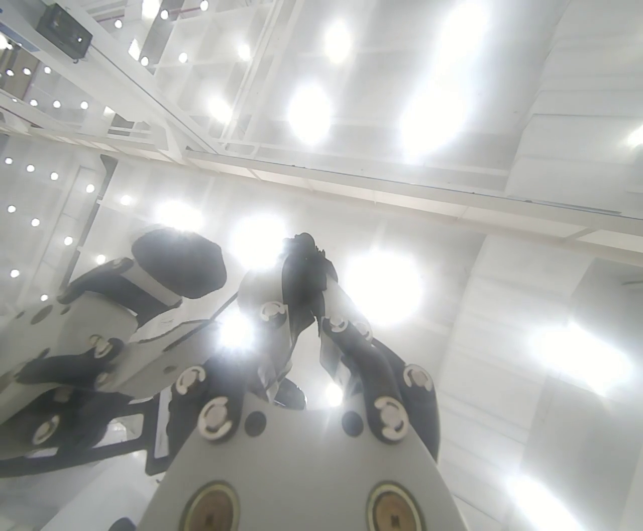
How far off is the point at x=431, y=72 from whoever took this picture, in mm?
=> Maybe 6319 mm.
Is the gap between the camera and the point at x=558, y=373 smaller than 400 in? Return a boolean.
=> true
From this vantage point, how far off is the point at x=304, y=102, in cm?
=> About 727.5 cm from the camera.
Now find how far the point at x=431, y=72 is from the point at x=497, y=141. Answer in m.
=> Straight line: 2.676 m.
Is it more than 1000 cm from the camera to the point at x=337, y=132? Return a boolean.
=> false
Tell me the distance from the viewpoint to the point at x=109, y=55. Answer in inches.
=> That's 210.2 in.
